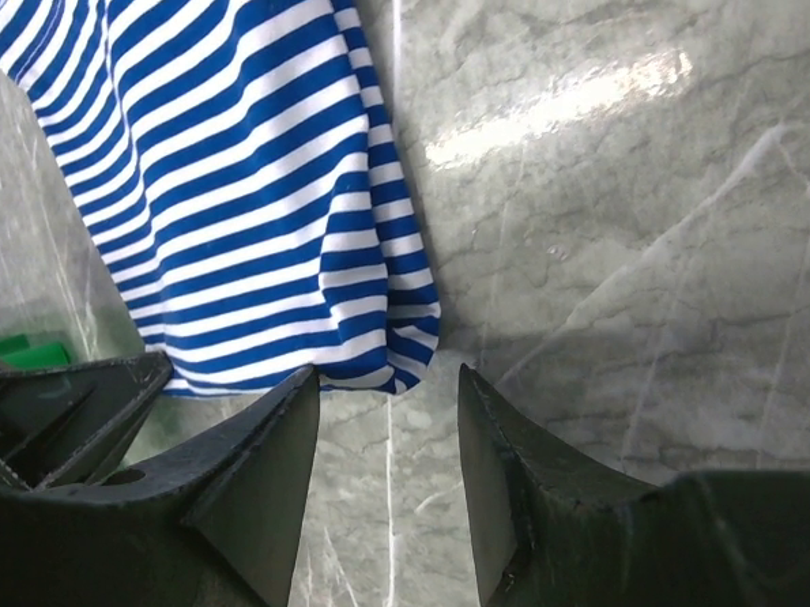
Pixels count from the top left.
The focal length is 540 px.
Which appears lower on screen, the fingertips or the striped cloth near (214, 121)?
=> the fingertips
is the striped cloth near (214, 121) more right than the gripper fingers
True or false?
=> false
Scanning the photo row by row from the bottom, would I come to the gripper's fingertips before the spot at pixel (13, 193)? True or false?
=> true
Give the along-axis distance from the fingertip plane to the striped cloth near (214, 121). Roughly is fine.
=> 6 centimetres
